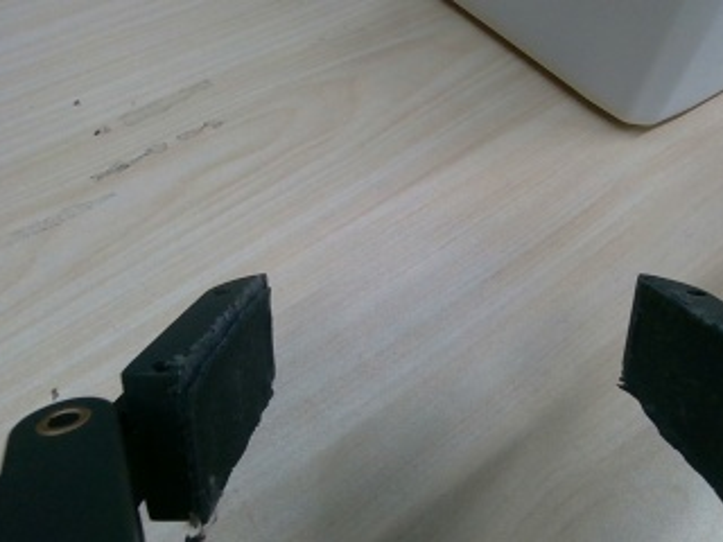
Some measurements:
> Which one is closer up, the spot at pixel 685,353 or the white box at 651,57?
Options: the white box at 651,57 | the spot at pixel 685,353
the spot at pixel 685,353
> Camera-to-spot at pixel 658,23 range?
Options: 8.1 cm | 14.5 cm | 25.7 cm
14.5 cm
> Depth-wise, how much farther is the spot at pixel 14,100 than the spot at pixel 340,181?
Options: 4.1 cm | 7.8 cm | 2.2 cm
4.1 cm
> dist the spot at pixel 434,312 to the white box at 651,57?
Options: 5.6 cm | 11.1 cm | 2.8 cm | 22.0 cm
11.1 cm
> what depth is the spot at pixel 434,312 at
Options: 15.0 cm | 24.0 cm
15.0 cm
